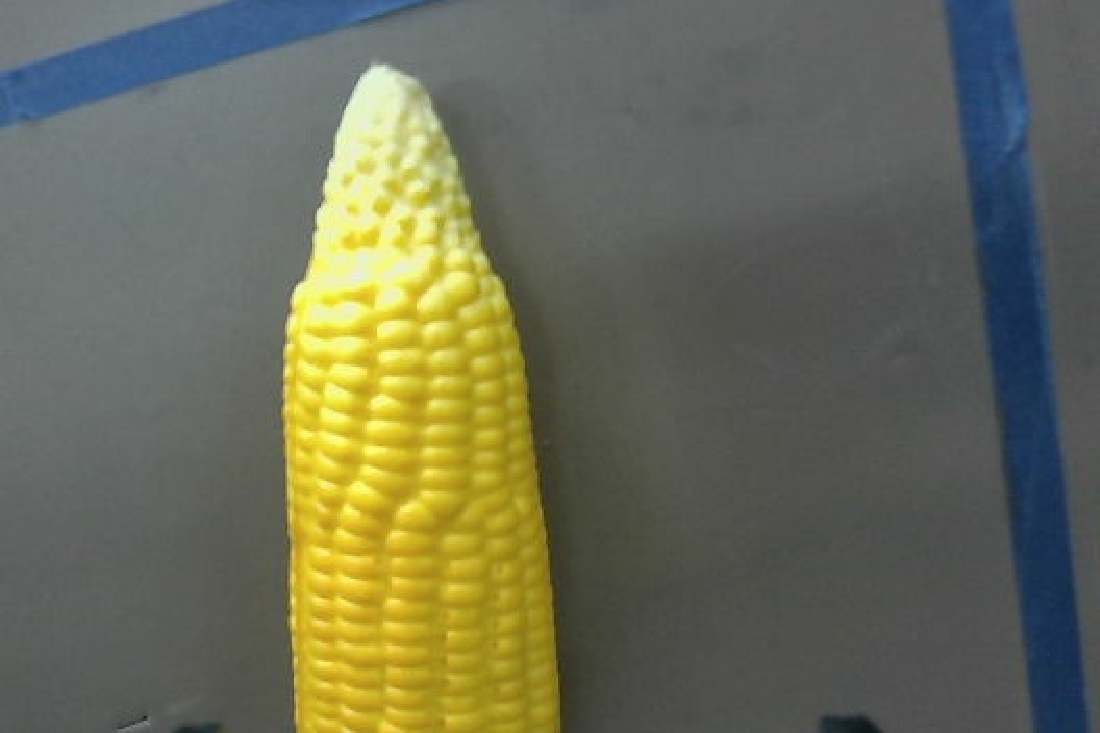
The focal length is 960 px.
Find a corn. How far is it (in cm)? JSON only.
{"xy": [421, 596], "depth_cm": 15.3}
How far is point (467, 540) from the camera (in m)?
0.15
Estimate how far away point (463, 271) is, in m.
0.15
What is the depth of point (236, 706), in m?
0.22
